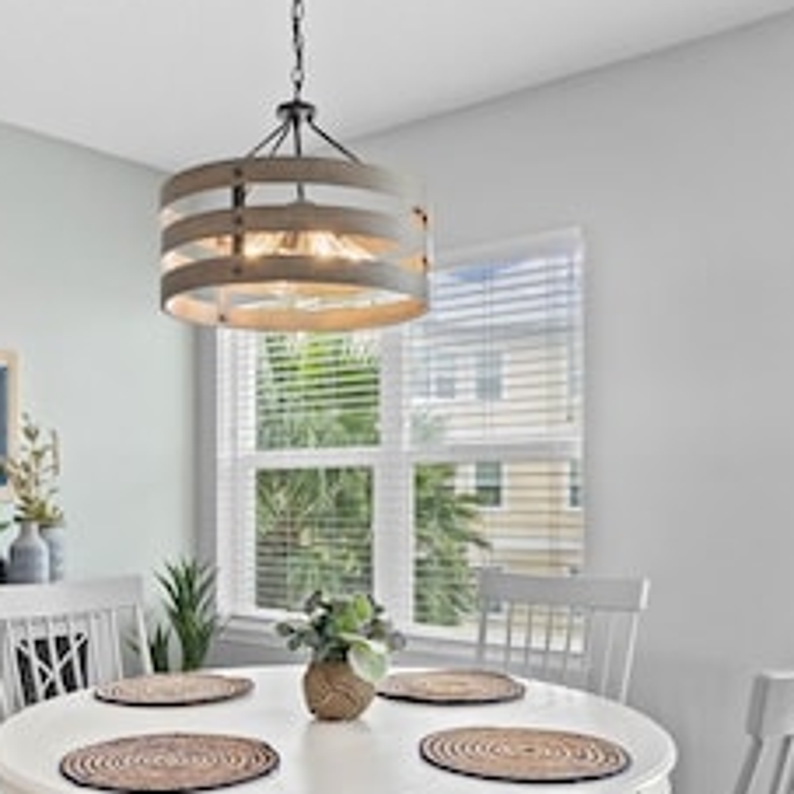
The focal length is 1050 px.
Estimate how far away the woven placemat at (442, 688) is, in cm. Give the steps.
Edges: (376, 688), (525, 688)
True size ~ 34.1 cm
Size in the image = 525 - 376 = 149 px
Distance from the camera = focal length * true size / size in the image = 1050 * 34.1 / 149 = 240.3 cm
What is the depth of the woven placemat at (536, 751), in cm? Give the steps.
Edges: (418, 751), (630, 760)
True size ~ 37.2 cm
Size in the image = sqrt((630 - 418)**2 + (760 - 751)**2) = 212 px
Distance from the camera = focal length * true size / size in the image = 1050 * 37.2 / 212 = 184.2 cm
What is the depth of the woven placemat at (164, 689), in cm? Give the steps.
Edges: (94, 693), (252, 685)
True size ~ 36.2 cm
Size in the image = sqrt((252 - 94)**2 + (693 - 685)**2) = 158 px
Distance from the camera = focal length * true size / size in the image = 1050 * 36.2 / 158 = 240.6 cm
